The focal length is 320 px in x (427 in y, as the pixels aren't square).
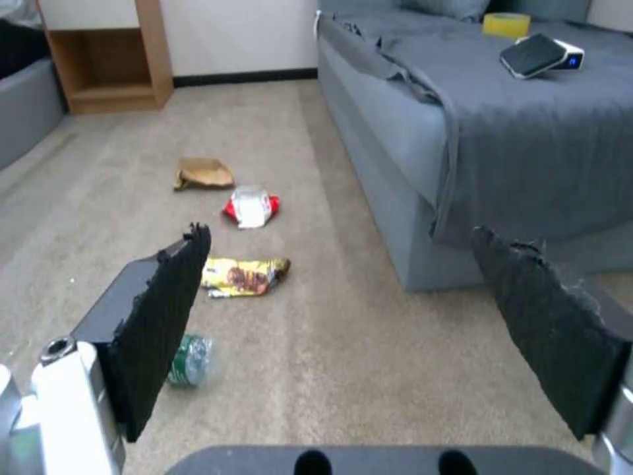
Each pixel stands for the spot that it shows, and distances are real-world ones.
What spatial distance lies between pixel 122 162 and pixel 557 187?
49.52 inches

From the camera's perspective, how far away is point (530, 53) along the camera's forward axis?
63.7cm

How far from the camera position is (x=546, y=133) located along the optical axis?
492 mm

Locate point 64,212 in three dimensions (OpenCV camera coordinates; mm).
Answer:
(-726, -56, 914)

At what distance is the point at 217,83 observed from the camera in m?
1.84

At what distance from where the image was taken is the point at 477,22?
1074 millimetres

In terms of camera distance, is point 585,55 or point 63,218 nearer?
point 585,55

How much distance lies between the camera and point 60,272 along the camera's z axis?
73.6cm

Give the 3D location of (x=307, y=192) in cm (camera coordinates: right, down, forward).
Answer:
(-3.0, -10.5, 98.4)

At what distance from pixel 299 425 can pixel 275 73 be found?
167.2cm

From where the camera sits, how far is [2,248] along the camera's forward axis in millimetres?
800

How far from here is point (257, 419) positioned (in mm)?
498

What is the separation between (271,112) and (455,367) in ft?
3.96

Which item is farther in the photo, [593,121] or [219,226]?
[219,226]

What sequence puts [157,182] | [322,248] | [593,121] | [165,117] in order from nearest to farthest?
[593,121] → [322,248] → [157,182] → [165,117]

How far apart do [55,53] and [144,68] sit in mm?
381

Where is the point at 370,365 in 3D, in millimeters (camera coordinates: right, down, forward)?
(94, 168, 565)

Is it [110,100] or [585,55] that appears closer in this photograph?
[585,55]

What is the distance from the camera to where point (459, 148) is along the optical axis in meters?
0.48

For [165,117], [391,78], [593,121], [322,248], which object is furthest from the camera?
[165,117]

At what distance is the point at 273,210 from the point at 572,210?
0.66m

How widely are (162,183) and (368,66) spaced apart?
693 millimetres

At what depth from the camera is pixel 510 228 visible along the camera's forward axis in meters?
0.54
